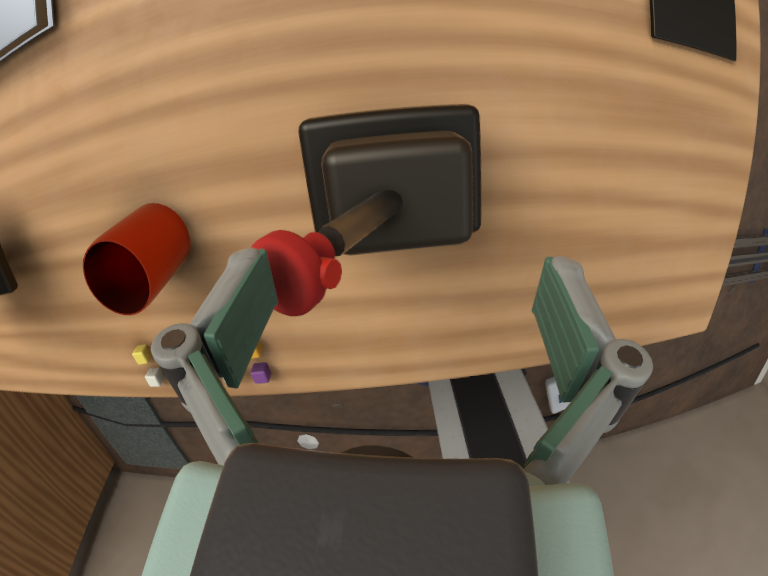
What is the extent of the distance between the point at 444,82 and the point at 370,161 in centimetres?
14.4

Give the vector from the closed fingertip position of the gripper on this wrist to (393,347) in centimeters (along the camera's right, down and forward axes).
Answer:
(0.3, 7.0, 29.3)

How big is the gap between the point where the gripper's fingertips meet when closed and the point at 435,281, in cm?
25.7

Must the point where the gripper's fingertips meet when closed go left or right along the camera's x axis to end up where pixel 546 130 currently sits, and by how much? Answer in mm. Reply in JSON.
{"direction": "right", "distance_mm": 142}

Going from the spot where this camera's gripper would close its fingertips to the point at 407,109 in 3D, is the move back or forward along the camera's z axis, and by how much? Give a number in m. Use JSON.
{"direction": "forward", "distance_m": 0.111}

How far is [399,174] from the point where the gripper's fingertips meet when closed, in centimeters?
9.9

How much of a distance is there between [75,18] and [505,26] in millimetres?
405

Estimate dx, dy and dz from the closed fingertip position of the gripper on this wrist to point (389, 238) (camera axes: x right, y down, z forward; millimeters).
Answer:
(-4, -27, 98)

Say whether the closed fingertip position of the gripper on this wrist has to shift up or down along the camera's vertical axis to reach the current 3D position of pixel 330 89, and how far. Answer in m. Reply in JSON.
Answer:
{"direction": "up", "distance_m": 0.162}

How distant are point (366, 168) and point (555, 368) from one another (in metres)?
0.151

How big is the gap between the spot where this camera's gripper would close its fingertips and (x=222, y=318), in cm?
6.3

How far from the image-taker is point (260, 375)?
41.8 centimetres

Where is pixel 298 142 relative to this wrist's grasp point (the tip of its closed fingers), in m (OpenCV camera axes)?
(-0.081, -0.122, 0.177)

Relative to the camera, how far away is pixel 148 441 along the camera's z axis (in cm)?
166.9

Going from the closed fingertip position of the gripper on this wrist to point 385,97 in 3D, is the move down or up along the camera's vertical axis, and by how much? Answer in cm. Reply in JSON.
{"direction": "up", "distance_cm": 15.6}

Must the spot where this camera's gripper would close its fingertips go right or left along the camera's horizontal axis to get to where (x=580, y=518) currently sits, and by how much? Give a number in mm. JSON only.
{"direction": "right", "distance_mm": 22}

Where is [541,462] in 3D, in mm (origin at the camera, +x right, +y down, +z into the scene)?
(34, 38, 73)

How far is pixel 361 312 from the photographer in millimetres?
404

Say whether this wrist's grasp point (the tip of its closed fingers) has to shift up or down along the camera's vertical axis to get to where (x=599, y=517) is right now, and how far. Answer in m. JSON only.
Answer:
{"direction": "down", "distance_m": 0.038}

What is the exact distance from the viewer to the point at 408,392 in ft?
5.074
